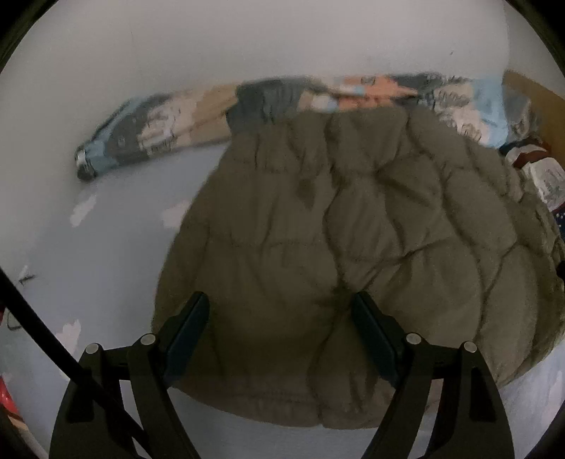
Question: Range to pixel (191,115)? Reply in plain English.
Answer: The range from the camera to pixel (191,115) is 483mm.

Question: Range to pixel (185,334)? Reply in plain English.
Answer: The range from the camera to pixel (185,334) is 80mm.

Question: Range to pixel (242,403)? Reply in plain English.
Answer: The range from the camera to pixel (242,403) is 100mm.

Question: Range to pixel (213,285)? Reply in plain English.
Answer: The range from the camera to pixel (213,285) is 135mm.

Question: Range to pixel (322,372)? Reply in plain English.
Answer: The range from the camera to pixel (322,372) is 100mm.

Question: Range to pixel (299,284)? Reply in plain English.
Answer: The range from the camera to pixel (299,284) is 130mm.

